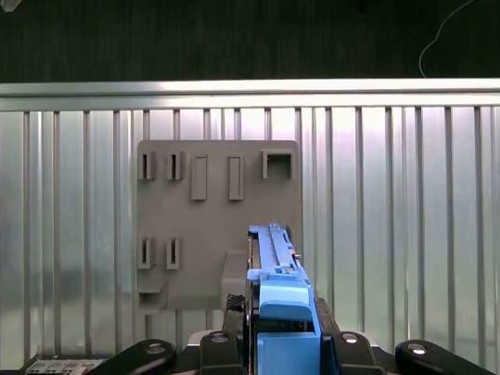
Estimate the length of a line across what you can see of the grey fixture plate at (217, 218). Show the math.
True span: about 21.6 cm
Opposite edges: (217, 140), (217, 308)
Span in pixels = 308 - 140 = 168 px
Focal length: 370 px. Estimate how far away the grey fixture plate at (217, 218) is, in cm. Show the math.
Depth = focal length * true span / span in pixels = 370 * 21.6 / 168 = 47.6 cm
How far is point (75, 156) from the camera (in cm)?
47.8
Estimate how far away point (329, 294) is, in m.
0.479
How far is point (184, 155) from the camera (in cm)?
46.5
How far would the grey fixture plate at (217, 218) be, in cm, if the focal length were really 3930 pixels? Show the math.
Depth = focal length * true span / span in pixels = 3930 * 21.6 / 168 = 505.3 cm
